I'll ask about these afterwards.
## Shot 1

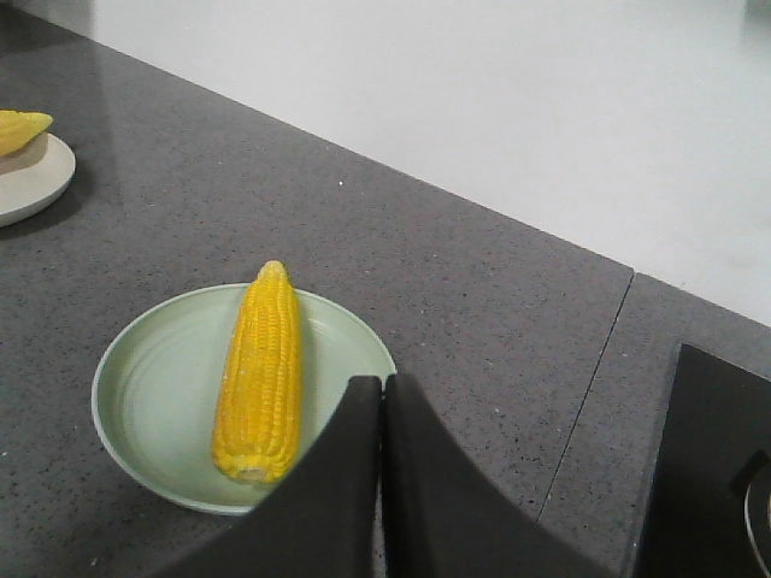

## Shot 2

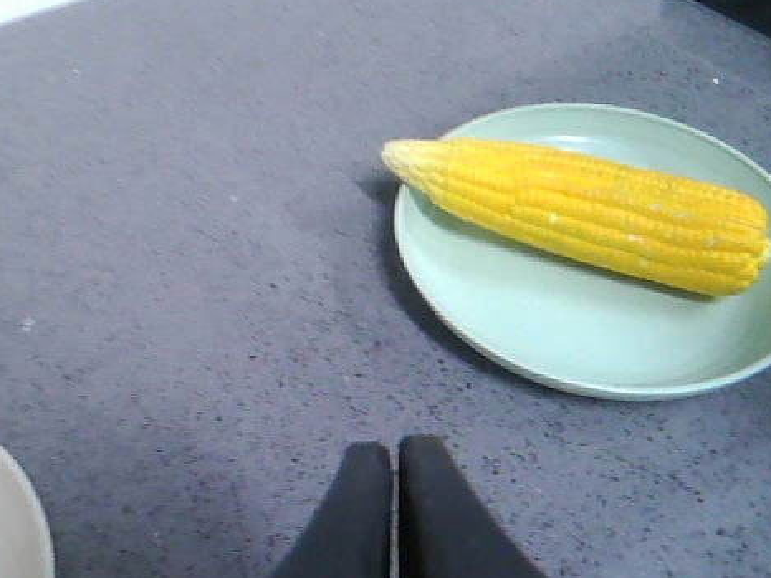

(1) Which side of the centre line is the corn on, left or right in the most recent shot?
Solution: right
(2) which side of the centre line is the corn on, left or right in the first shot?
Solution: left
